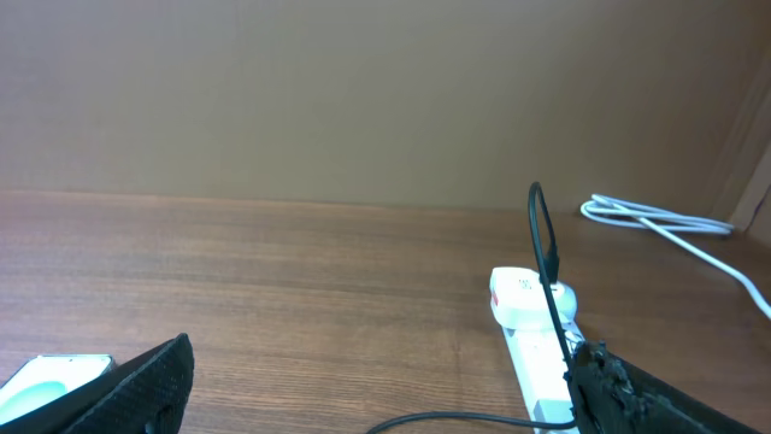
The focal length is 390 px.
[INFO] left-right and up-down from the gripper's centerline to the phone at pixel (52, 374): Left: 264 millimeters and down: 173 millimeters
[INFO] forward fingertip travel left to the phone at pixel (52, 374): 155 millimeters
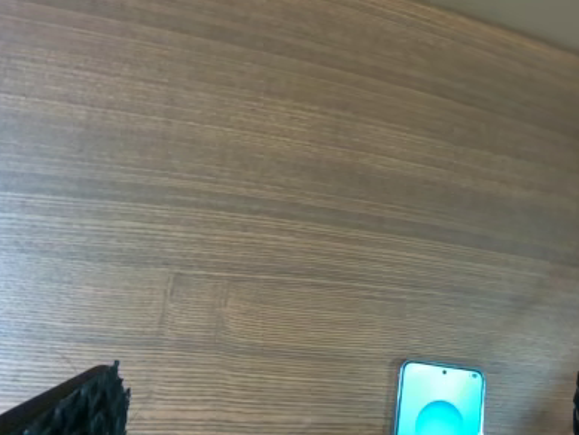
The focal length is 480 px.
[INFO] left-right and up-down from the gripper's centerline to the phone at pixel (439, 410): Right: 60 millimeters and down: 210 millimeters
[INFO] forward fingertip travel left to the phone at pixel (439, 410): 191 millimeters
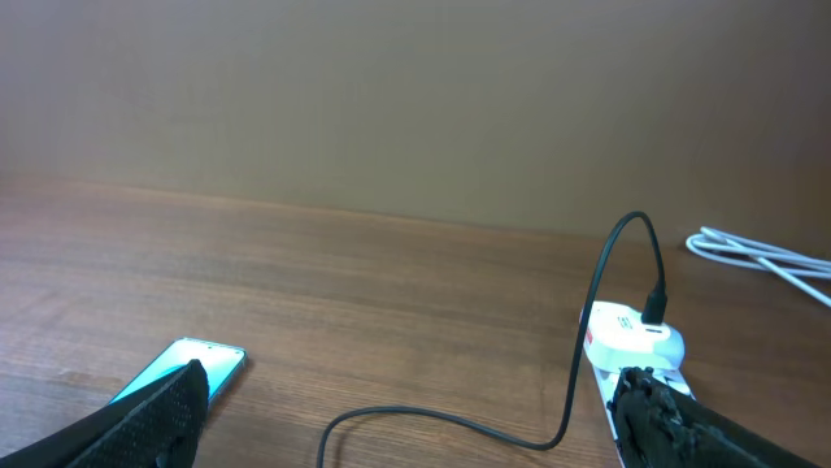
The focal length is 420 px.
[INFO] forward fingertip travel left to the phone at pixel (221, 358): 198 millimeters
